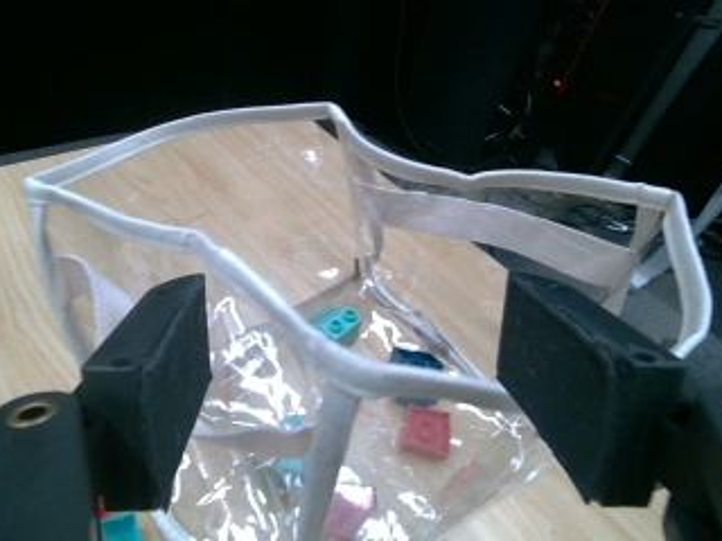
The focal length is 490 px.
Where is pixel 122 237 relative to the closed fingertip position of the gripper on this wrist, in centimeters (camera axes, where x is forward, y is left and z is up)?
(7.6, 9.3, 2.0)

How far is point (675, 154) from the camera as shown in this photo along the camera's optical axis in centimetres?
180.4

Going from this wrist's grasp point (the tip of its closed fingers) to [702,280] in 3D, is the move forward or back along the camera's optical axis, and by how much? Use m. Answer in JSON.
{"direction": "forward", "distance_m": 0.085}

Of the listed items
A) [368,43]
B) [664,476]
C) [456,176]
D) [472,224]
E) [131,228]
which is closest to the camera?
[664,476]

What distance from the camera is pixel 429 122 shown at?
1.65m

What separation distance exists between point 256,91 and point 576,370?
66.44 inches

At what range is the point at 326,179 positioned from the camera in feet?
1.82

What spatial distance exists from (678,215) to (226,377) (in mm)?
282

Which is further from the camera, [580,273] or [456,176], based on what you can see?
[580,273]

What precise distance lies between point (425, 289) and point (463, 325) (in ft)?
0.16

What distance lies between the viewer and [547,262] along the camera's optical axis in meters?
0.29

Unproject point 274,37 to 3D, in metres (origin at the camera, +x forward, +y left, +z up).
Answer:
(1.519, 0.275, 0.735)

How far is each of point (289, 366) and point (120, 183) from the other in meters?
0.27

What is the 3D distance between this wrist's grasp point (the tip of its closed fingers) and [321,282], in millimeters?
323

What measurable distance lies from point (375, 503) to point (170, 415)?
0.878ft

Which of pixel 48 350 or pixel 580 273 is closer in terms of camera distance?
pixel 580 273

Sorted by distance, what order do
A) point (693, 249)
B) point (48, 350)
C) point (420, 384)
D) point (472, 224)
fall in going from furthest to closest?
point (48, 350) → point (472, 224) → point (693, 249) → point (420, 384)

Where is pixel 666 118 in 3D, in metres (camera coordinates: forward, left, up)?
(1.785, -1.043, 0.524)

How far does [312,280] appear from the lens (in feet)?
1.43

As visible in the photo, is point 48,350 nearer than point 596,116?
Yes

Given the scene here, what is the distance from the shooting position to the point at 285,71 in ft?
5.34

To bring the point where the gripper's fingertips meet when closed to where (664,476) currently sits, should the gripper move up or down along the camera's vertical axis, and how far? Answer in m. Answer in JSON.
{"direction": "down", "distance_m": 0.022}

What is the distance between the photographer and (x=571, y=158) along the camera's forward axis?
72.11 inches

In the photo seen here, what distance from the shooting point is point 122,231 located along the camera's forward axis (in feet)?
0.61

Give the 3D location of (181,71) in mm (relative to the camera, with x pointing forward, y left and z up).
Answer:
(1401, 531, 591)

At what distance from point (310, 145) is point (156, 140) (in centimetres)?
32.6

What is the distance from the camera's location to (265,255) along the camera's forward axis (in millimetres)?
444
